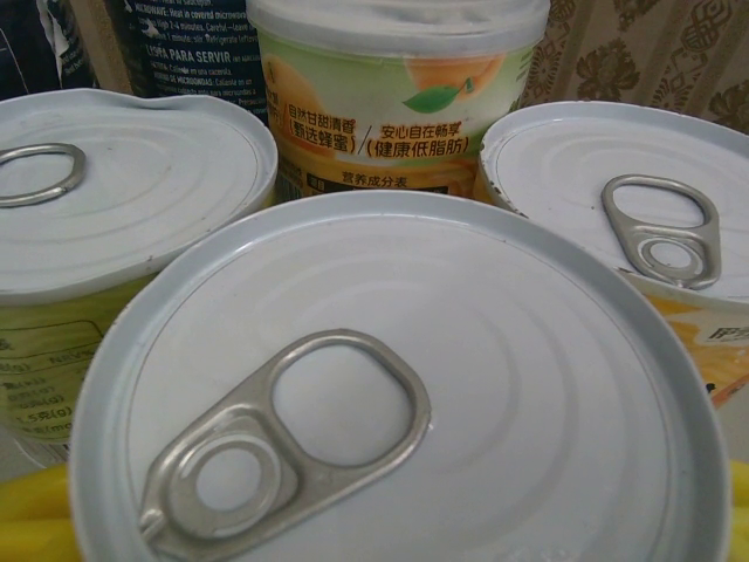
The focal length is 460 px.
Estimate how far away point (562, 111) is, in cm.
11.6
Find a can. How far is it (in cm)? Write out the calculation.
Location: (500, 404)
Endpoints: (88, 376), (698, 376)
Size in pixels = 698 - 88 = 610 px
Actual size ≈ 7.5 cm
Depth = focal length * actual size / size in pixels = 460 * 7.5 / 610 = 5.7 cm
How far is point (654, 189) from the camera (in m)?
0.095
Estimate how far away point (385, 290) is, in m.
0.070
